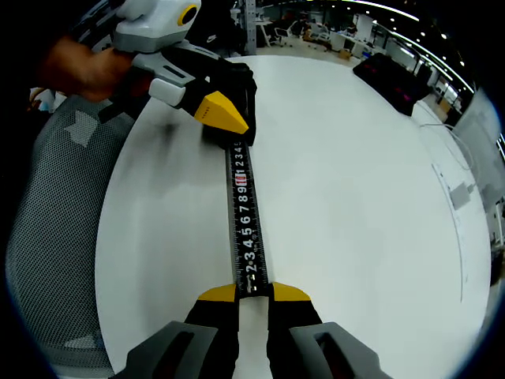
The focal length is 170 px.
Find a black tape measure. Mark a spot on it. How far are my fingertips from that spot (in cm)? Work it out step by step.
Where the fingertips would meet: pixel (259, 277), depth ≈ 12.5 cm
Black tape measure: pixel (251, 278), depth ≈ 10.7 cm
Ahead = object depth - fingertip depth = 10.7 - 12.5 = -1.8 cm
Right of the fingertips ≈ -0.6 cm
Down from the fingertips ≈ -0.8 cm
Total distance = √(ahead² + right² + down²) = √((-1.8)² + (-0.6)² + (-0.8)²) = 2.1 cm
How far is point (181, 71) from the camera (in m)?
0.122
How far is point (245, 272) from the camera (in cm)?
10.9
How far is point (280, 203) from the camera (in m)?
0.152
